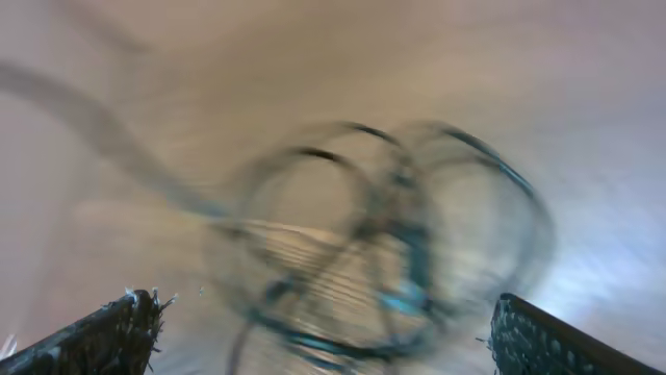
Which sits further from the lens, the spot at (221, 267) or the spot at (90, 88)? the spot at (90, 88)
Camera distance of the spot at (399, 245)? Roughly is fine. about 27 cm
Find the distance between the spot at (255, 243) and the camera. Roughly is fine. about 37 cm
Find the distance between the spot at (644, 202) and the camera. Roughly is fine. about 19 cm
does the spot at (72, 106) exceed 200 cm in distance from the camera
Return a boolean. false
